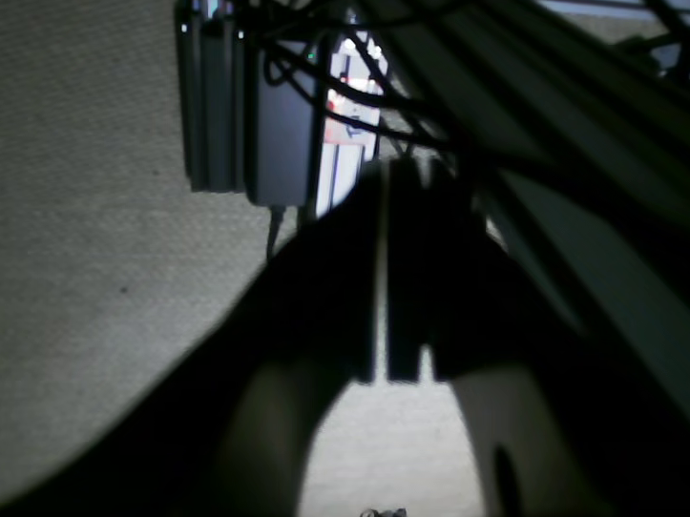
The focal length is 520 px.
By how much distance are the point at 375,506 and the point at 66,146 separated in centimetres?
93.8

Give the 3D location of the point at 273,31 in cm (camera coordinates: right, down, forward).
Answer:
(-7.0, -22.9, 52.7)

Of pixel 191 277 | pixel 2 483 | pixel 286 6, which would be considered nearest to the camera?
pixel 286 6

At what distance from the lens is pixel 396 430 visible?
1011 mm

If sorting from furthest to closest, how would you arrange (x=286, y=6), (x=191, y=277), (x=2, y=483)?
(x=2, y=483) > (x=191, y=277) > (x=286, y=6)

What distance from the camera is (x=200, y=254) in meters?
0.735

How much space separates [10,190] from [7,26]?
0.190 meters

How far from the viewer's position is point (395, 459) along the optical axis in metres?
1.065

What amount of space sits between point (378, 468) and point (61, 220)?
29.40 inches

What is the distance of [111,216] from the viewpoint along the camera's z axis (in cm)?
68.3

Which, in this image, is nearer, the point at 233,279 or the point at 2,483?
the point at 233,279

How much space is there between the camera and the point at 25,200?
65.8 cm

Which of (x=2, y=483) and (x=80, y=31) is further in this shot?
(x=2, y=483)

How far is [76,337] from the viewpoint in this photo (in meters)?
0.796

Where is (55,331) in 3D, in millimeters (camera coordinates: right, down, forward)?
(-403, 102, 786)

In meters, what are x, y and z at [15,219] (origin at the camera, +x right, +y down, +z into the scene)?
(-0.393, -0.048, 0.671)

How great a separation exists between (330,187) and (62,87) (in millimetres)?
304

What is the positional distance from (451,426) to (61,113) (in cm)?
83.9

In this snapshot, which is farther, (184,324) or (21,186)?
(184,324)

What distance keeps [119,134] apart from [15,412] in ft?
1.712

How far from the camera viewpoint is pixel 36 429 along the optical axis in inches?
35.65

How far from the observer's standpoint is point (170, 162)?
650 millimetres

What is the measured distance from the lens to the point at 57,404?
876mm
